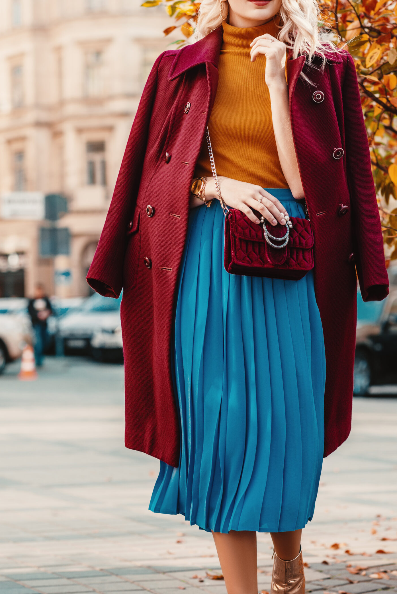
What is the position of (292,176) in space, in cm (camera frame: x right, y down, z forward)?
(26, -34, 491)

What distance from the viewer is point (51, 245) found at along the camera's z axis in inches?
1386

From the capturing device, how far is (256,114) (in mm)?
4955

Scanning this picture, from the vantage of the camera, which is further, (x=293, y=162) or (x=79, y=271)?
(x=79, y=271)

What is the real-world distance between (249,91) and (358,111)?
1.23ft

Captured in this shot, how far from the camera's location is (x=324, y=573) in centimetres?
750

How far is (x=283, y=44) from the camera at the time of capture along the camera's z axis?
4884mm

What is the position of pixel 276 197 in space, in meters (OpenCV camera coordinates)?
(0.22, -0.28, 4.92)

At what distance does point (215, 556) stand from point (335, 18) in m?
2.79

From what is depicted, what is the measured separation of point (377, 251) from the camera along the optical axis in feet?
16.4

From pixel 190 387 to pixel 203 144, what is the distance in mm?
690

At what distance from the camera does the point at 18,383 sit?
2837 centimetres

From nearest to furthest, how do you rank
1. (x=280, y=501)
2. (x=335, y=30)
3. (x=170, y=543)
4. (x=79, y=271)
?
(x=280, y=501) < (x=335, y=30) < (x=170, y=543) < (x=79, y=271)

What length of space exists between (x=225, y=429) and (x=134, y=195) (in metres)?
0.88

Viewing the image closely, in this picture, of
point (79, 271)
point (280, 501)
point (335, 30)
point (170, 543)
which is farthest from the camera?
point (79, 271)

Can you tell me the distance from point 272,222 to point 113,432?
39.4ft

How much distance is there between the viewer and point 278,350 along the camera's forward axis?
4.83 m

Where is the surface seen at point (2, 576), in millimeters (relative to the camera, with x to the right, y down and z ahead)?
(-814, 1162, 7250)

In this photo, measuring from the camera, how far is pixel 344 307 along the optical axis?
5.15 m

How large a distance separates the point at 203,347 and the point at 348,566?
3.12 meters

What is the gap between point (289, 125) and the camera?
4855 millimetres

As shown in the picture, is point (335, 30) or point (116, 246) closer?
point (116, 246)
